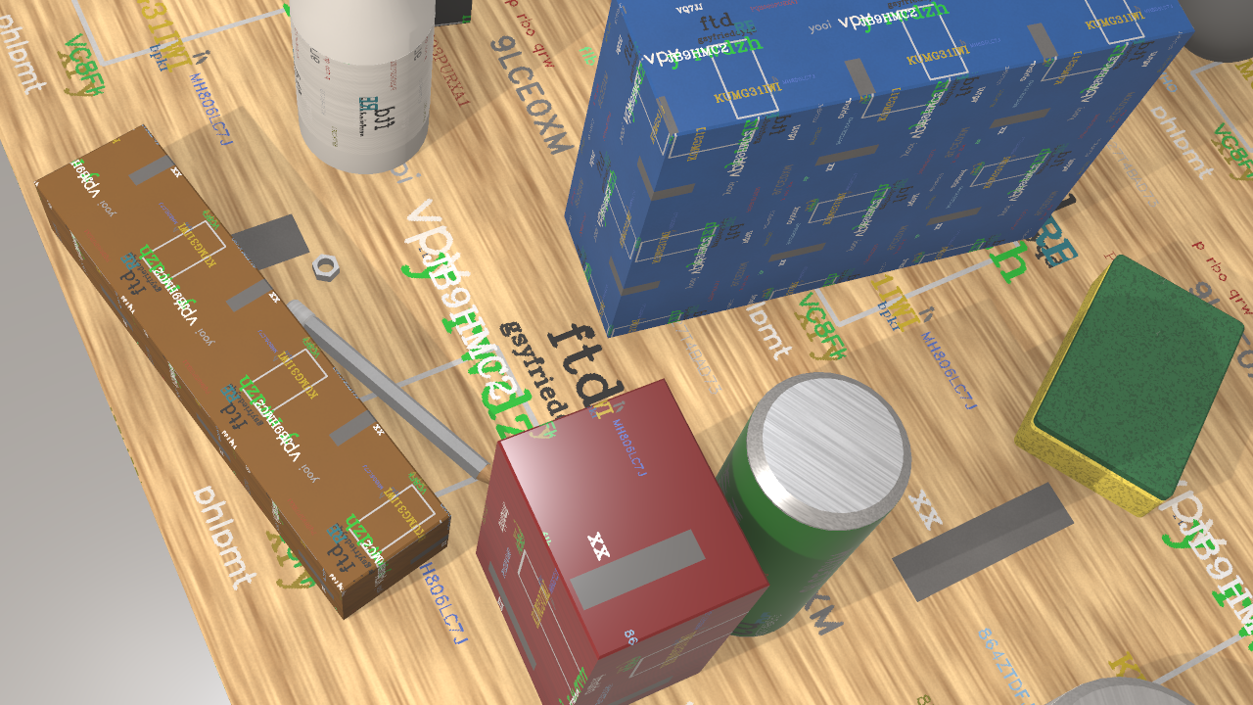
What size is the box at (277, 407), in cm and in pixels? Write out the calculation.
True size ≈ 20.4 cm
Edges: (87, 154), (404, 576)
Size in pixels = sqrt((404 - 87)^2 + (576 - 154)^2) = 528 px
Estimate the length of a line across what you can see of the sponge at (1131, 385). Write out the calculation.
True size ≈ 6.4 cm
Edges: (1058, 349), (1203, 422)
Size in pixels = sqrt((1203 - 1058)^2 + (422 - 349)^2) = 162 px
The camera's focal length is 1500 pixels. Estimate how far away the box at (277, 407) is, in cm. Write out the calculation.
Depth = focal length * true size / size in pixels = 1500 * 20.4 / 528 = 58.0 cm
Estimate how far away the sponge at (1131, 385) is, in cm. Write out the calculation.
Depth = focal length * true size / size in pixels = 1500 * 6.4 / 162 = 59.3 cm
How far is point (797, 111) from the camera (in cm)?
49.8
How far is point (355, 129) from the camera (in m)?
0.606
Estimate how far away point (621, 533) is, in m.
0.462
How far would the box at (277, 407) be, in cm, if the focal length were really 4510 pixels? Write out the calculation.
Depth = focal length * true size / size in pixels = 4510 * 20.4 / 528 = 174.2 cm
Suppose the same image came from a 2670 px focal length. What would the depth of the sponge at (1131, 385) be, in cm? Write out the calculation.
Depth = focal length * true size / size in pixels = 2670 * 6.4 / 162 = 105.5 cm
